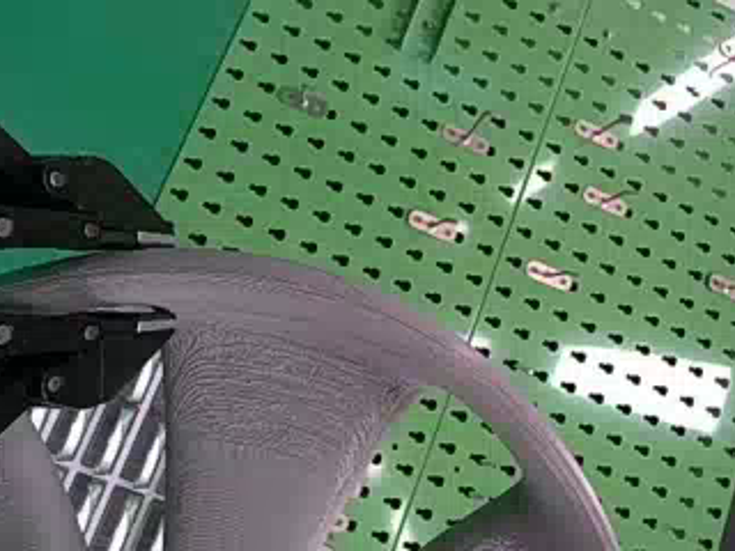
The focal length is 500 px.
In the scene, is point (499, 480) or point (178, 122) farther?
point (499, 480)

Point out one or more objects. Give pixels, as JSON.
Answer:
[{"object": "gray wheel", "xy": [265, 281]}]

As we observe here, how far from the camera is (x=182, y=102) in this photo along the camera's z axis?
2.159 ft

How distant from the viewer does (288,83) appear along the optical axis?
28.76 inches

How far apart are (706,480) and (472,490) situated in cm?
37.9

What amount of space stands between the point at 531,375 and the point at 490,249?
0.20 metres

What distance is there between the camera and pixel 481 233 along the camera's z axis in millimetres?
750

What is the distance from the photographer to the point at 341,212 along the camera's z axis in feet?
2.37

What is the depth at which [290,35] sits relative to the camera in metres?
0.74

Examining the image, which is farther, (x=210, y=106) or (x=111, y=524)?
(x=210, y=106)

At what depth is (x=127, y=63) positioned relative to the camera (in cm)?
51.6

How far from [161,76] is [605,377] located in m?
0.74

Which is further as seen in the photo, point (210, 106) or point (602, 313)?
point (602, 313)

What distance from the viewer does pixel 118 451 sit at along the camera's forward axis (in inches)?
20.40

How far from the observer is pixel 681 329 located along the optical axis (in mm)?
781

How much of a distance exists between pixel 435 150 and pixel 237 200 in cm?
30.2

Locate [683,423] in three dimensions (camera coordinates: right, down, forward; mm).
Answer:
(495, 232, 765)

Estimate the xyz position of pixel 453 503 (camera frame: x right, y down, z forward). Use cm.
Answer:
(12.5, 33.0, 70.9)
